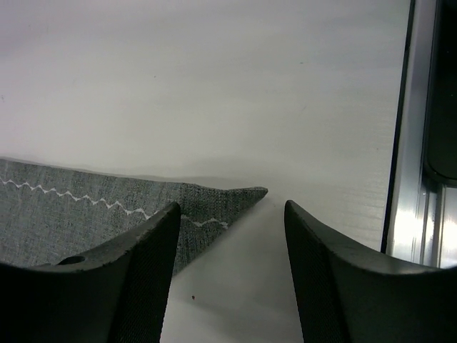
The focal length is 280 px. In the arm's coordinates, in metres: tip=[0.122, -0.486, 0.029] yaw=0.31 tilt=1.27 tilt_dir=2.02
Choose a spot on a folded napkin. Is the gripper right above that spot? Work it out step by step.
Folded napkin: pixel (79, 215)
Where the gripper would land: (237, 211)
Offset right in the image ≈ -0.132 m
Offset up in the image ≈ 0.011 m
Image right, in the arm's axes = (cos(yaw), sin(yaw)) = (cos(0.31), sin(0.31)) = (0.952, 0.305)
Image up, in the arm's axes = (-sin(yaw), cos(yaw)) = (-0.305, 0.952)
Move = offset right × image right + offset up × image up = -0.132 × (0.952, 0.305) + 0.011 × (-0.305, 0.952) = (-0.129, -0.030) m
Target = tip + move = (0.122, -0.486) + (-0.129, -0.030) = (-0.007, -0.516) m
Length of the move = √((-0.129)² + (-0.030)²) = 0.132 m
Lined up (within 0.02 m)? 0.132 ≥ 0.02, so no
